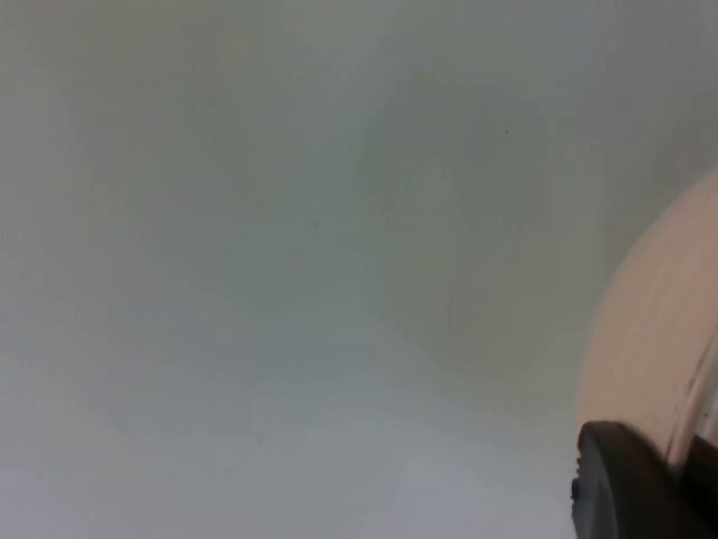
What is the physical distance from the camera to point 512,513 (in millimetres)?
240

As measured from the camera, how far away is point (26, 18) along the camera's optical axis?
0.213 m

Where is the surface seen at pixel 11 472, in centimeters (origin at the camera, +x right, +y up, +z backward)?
(-11.2, -6.0, -22.0)

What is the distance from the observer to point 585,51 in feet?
0.769

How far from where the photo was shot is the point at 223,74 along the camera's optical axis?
0.221 meters

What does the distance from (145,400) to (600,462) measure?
0.525ft

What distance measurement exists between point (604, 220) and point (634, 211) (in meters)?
0.011

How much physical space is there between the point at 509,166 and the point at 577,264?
41 millimetres

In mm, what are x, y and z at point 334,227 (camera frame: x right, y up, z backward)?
(-9, 18, -228)

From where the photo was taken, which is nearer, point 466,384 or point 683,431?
point 683,431

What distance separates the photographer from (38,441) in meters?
0.221

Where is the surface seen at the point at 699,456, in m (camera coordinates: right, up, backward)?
(0.050, -0.026, -0.103)

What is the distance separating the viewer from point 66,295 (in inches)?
8.62

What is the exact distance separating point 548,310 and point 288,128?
10.6 cm

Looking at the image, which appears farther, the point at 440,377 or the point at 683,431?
the point at 440,377

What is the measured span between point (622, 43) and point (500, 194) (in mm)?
66

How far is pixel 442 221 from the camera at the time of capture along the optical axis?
23.2cm

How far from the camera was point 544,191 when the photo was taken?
0.771 feet

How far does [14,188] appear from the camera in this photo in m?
0.215
